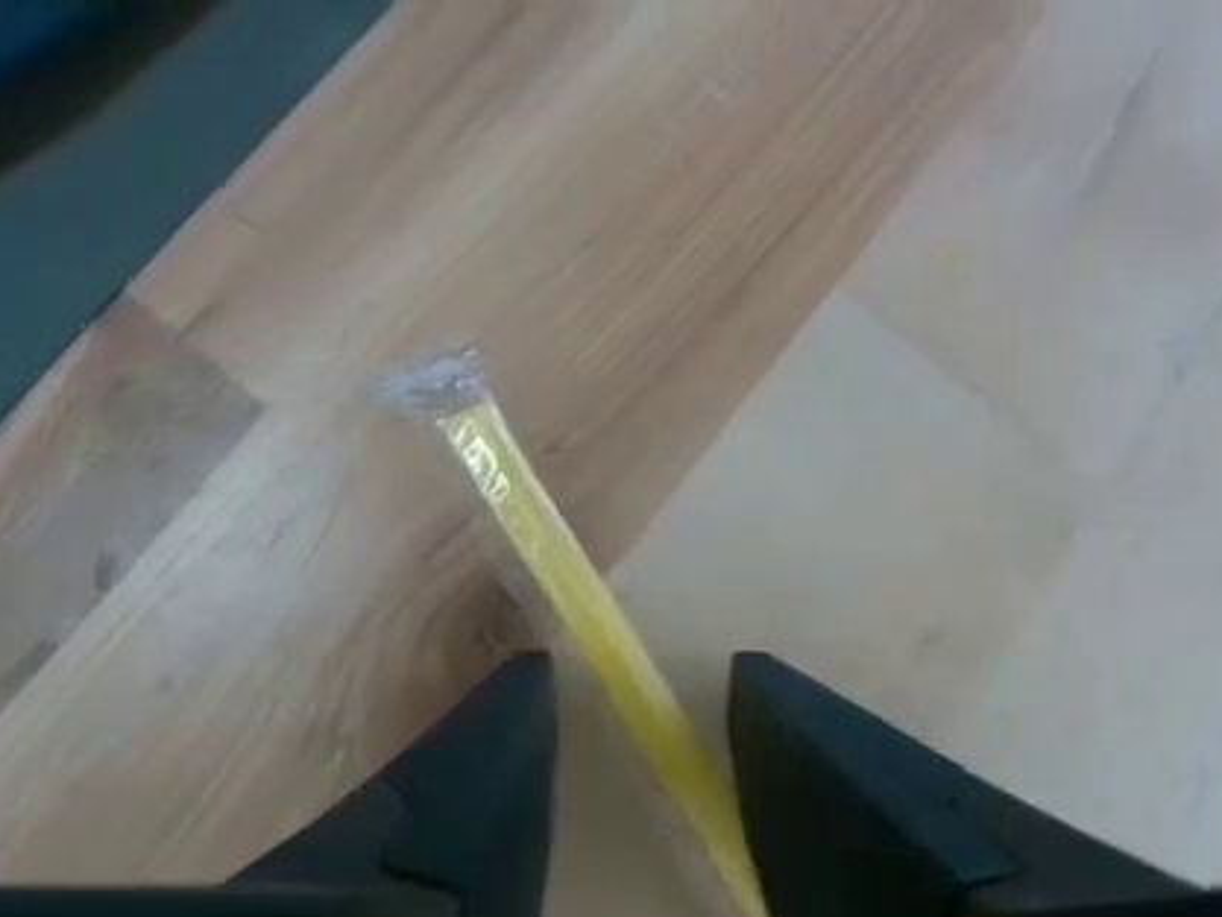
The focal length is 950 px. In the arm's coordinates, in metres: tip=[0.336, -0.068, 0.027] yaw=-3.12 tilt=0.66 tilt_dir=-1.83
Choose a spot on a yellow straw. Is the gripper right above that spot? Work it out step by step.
Yellow straw: at (584, 634)
Going straight down, the gripper lands at: (648, 701)
Gap right in the image ≈ -0.010 m
Gap up in the image ≈ 0.006 m
Image right, in the arm's axes = (cos(yaw), sin(yaw)) = (cos(-3.12), sin(-3.12)) = (-1.000, -0.022)
Image up, in the arm's axes = (-sin(yaw), cos(yaw)) = (0.022, -1.000)
Move = gap right × image right + gap up × image up = -0.010 × (-1.000, -0.022) + 0.006 × (0.022, -1.000) = (0.010, -0.006) m
Goal = tip + move = (0.336, -0.068) + (0.010, -0.006) = (0.346, -0.074) m
Distance to move = √(0.010² + (-0.006)²) = 0.012 m
Lined up (within 0.02 m)? 0.012 < 0.02, so yes
